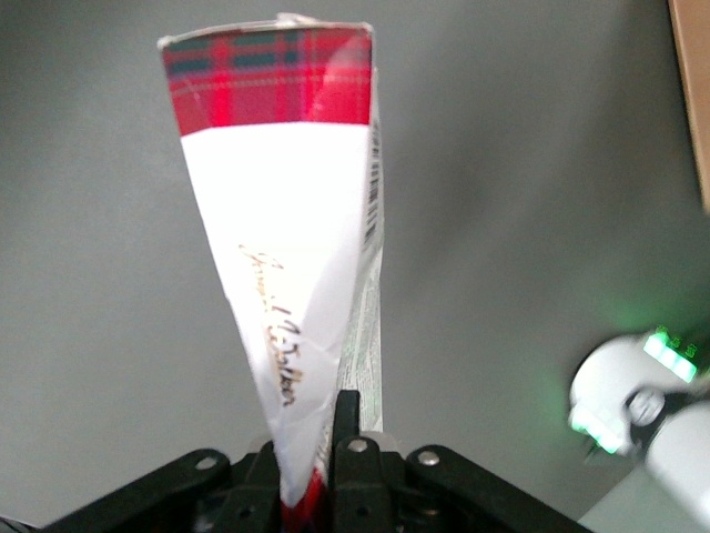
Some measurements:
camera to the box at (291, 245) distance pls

It's 8.6 centimeters away.

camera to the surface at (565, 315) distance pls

It's 62.7 centimeters away.

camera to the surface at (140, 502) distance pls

It's 9.4 centimeters away.

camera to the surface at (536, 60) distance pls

It's 49.7 centimeters away.

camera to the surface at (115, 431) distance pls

It's 59.5 centimeters away.

